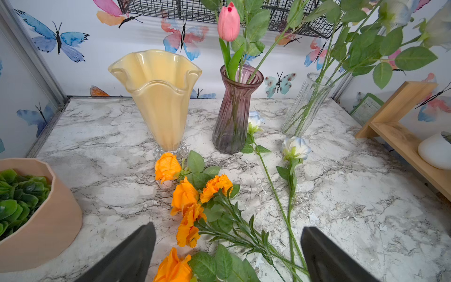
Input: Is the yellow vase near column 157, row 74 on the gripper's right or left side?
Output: That's left.
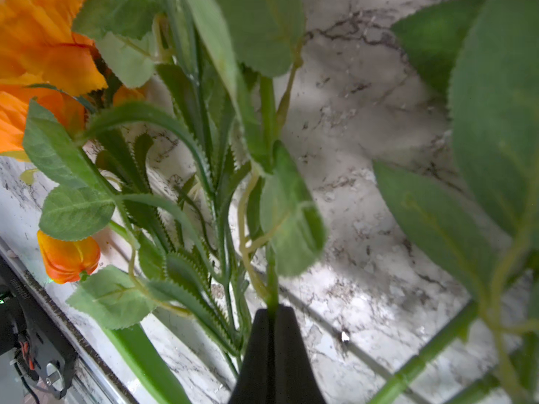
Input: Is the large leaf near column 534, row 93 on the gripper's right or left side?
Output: That's right.
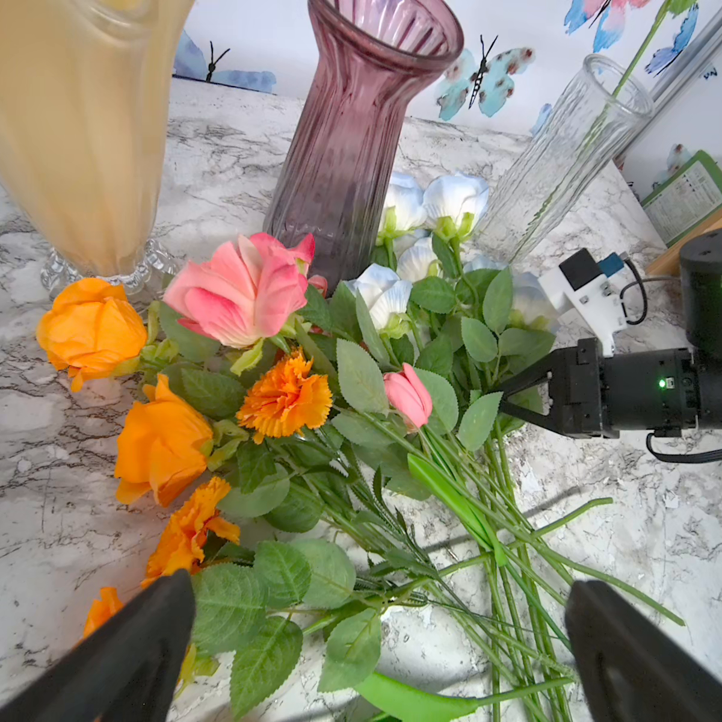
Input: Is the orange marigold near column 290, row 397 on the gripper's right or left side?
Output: That's left.
